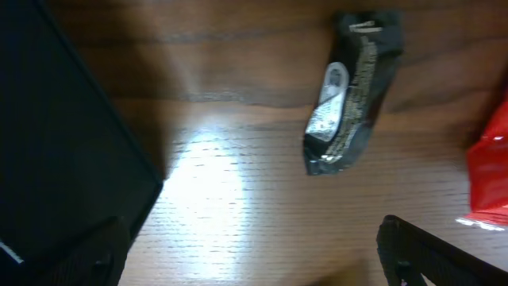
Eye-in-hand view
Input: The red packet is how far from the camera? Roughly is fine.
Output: 0.13 metres
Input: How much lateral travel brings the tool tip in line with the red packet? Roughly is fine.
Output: 0.12 metres right
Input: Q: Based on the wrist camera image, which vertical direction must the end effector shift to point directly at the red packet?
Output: Up
